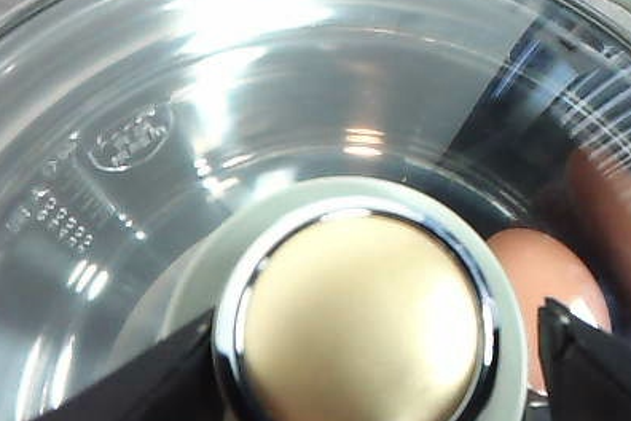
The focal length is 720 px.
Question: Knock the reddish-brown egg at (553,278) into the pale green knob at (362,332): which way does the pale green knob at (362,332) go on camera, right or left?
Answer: left

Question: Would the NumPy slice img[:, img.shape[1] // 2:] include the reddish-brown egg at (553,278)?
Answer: yes

